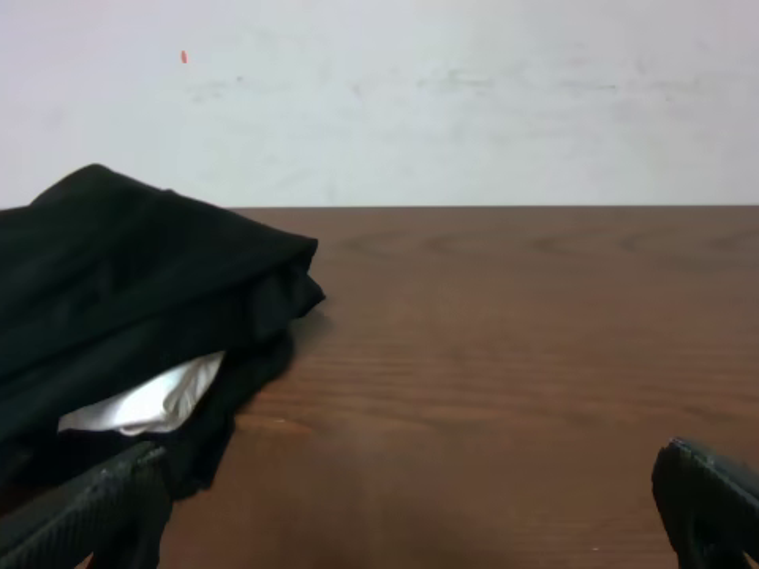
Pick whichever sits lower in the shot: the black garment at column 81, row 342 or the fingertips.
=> the fingertips
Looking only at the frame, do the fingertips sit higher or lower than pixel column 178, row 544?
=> higher
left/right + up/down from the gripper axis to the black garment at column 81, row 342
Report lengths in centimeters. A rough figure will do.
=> 15cm to the left; 5cm down
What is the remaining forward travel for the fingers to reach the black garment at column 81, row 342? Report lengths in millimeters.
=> about 129mm
